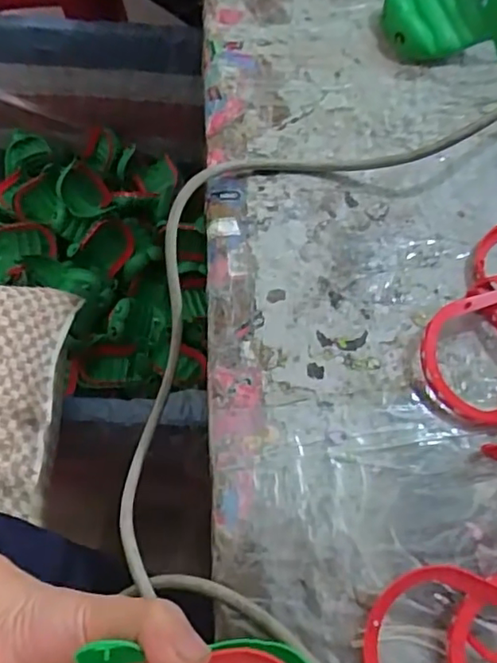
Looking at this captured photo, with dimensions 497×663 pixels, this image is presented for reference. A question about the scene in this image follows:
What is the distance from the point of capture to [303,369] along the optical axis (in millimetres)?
339

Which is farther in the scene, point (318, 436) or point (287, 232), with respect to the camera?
point (287, 232)

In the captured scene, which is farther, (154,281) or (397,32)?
(154,281)

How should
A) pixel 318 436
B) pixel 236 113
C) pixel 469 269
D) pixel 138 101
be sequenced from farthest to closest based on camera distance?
pixel 138 101 > pixel 236 113 > pixel 469 269 > pixel 318 436

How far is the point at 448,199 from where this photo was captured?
397mm

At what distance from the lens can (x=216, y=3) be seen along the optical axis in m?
0.454

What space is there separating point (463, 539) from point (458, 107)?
11.75 inches

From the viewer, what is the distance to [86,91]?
2.885 feet

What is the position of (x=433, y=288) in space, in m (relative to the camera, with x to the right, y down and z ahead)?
(0.116, -0.027, 0.367)

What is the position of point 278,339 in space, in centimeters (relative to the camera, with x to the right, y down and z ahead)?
(1.8, 0.5, 34.8)

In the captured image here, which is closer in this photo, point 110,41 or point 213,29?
point 213,29

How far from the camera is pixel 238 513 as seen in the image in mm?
304

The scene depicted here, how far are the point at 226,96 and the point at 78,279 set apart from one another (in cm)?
47.1

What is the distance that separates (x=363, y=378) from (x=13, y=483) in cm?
30.6

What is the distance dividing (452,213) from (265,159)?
5.14 inches

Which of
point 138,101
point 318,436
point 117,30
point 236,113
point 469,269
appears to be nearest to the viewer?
point 318,436

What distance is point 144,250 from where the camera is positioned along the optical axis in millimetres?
886

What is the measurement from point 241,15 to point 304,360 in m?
0.283

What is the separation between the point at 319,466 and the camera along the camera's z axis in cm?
31.6

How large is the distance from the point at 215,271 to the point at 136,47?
569mm

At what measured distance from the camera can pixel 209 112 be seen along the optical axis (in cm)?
42.4

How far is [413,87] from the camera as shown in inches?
16.94

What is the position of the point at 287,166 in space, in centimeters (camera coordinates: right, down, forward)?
(2.6, -11.2, 39.8)
